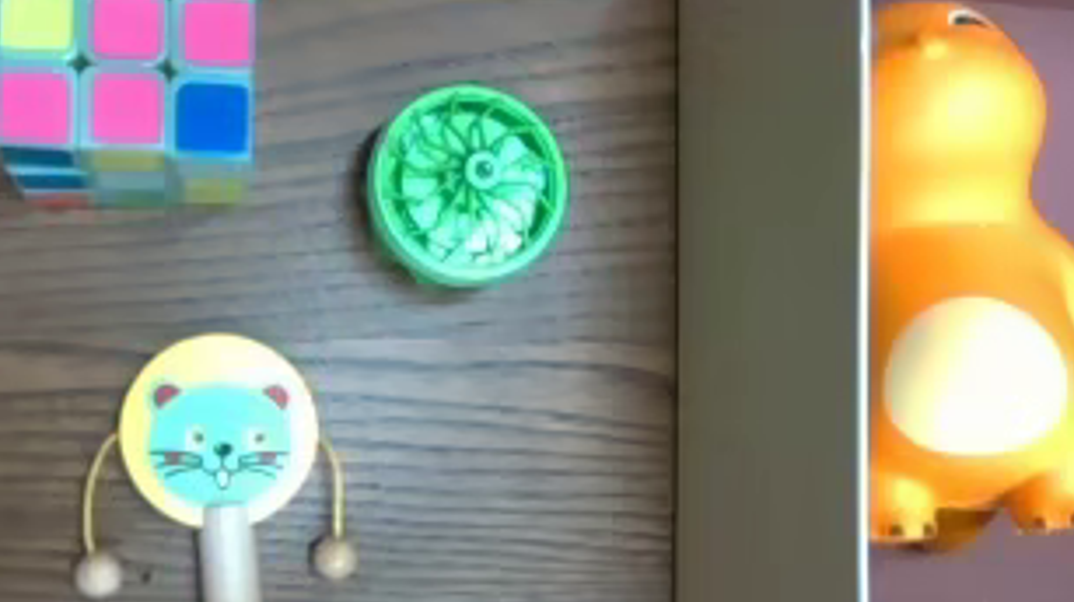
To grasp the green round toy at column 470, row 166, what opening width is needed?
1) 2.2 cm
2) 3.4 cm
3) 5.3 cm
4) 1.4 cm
3
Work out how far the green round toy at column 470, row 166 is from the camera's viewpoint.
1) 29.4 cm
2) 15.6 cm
1
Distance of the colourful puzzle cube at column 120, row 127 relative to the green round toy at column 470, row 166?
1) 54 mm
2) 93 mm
2
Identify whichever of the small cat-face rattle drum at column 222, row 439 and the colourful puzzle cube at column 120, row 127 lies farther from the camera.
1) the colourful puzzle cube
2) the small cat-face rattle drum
2
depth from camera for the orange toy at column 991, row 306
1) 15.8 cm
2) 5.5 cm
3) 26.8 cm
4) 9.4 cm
3
